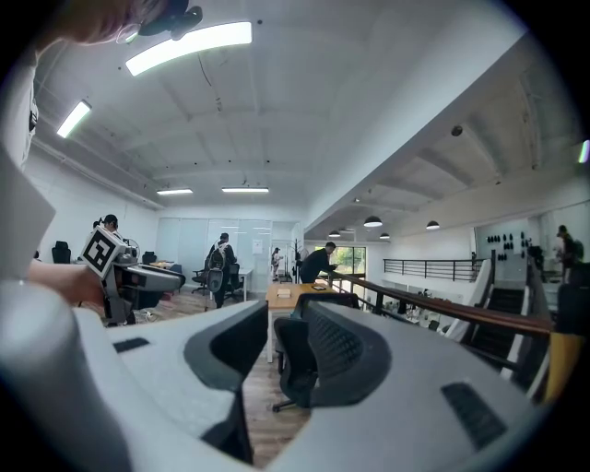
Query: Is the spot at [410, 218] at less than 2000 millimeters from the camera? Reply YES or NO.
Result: NO
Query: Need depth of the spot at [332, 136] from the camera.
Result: Approx. 215.8 centimeters
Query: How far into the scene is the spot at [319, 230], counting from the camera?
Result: Approx. 674.3 centimeters
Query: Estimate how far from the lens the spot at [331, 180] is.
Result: Approx. 232.8 centimeters
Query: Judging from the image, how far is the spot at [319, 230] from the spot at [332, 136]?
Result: Approx. 488.4 centimeters
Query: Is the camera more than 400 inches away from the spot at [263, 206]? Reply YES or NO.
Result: NO
